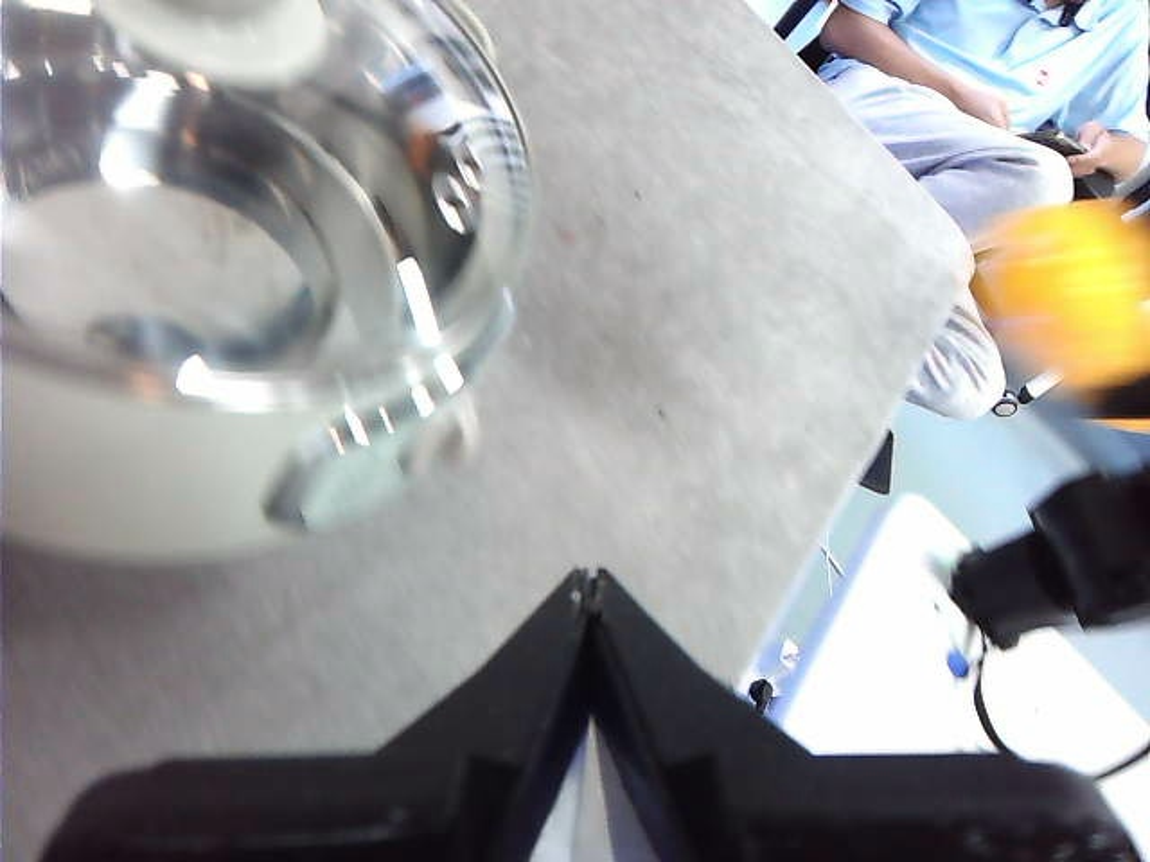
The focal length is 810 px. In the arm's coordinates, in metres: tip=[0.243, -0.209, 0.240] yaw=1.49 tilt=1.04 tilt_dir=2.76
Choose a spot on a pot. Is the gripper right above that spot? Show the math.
Pot: at (160, 487)
Spot straight below the gripper: (309, 823)
Offset right in the image ~ -0.075 m
Offset up in the image ~ 0.077 m
Image right, in the arm's axes = (cos(yaw), sin(yaw)) = (cos(1.49), sin(1.49)) = (0.081, 0.997)
Image up, in the arm's axes = (-sin(yaw), cos(yaw)) = (-0.997, 0.081)
Move = offset right * image right + offset up * image up = -0.075 * (0.081, 0.997) + 0.077 * (-0.997, 0.081) = (-0.083, -0.069) m
Goal = tip + move = (0.243, -0.209) + (-0.083, -0.069) = (0.160, -0.278) m
Distance to move = sqrt((-0.083)**2 + (-0.069)**2) = 0.108 m
Lined up (within 0.02 m)? 0.108 >= 0.02, so no
